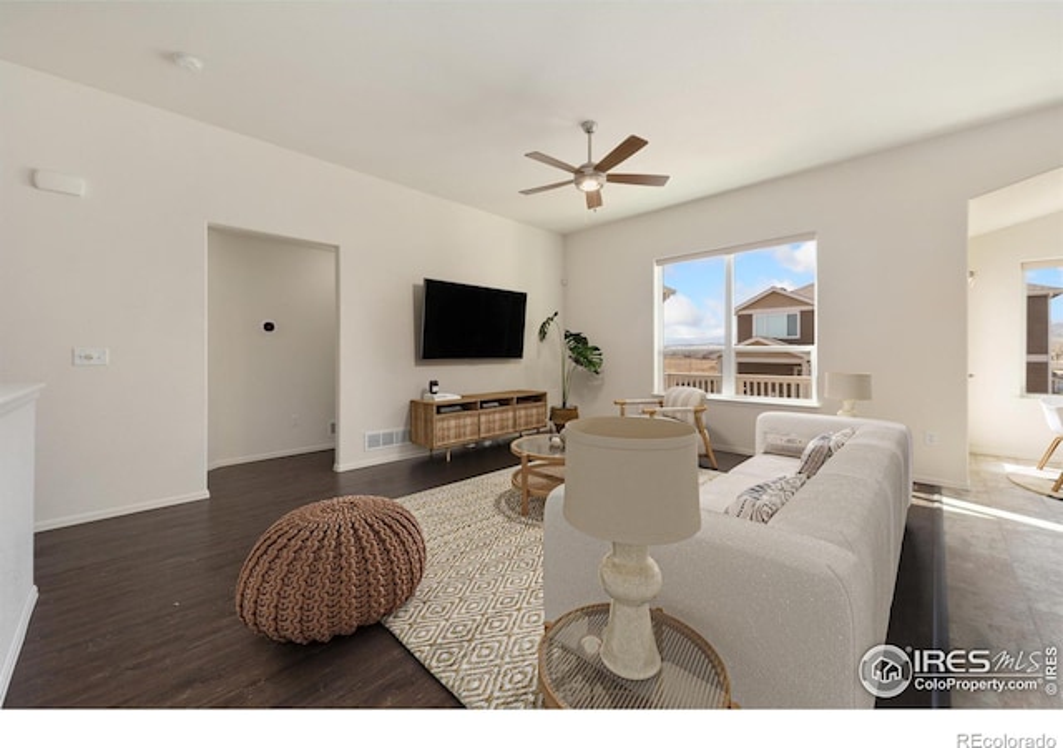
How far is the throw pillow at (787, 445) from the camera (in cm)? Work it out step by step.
Edge pixels: (763, 442), (805, 448)
Physical size ≈ 31.4 cm
Apparent size = √((805 − 763)² + (448 − 442)²) = 42 px
Focal length ≈ 430 px
Depth = focal length × physical size ÷ apparent size = 430 × 31.4 ÷ 42 = 321.5 cm
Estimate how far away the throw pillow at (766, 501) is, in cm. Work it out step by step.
Edge pixels: (725, 513), (807, 477)
Physical size ≈ 30.6 cm
Apparent size = √((807 − 725)² + (513 − 477)²) = 90 px
Depth = focal length × physical size ÷ apparent size = 430 × 30.6 ÷ 90 = 146.2 cm
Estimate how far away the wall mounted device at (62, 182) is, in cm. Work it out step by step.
Edge pixels: (31, 178), (87, 187)
Physical size ≈ 37.2 cm
Apparent size = √((87 − 31)² + (187 − 178)²) = 57 px
Depth = focal length × physical size ÷ apparent size = 430 × 37.2 ÷ 57 = 280.6 cm
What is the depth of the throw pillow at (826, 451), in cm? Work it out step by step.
Edge pixels: (800, 475), (848, 427)
Physical size ≈ 33.4 cm
Apparent size = √((848 − 800)² + (475 − 427)²) = 68 px
Depth = focal length × physical size ÷ apparent size = 430 × 33.4 ÷ 68 = 211.2 cm
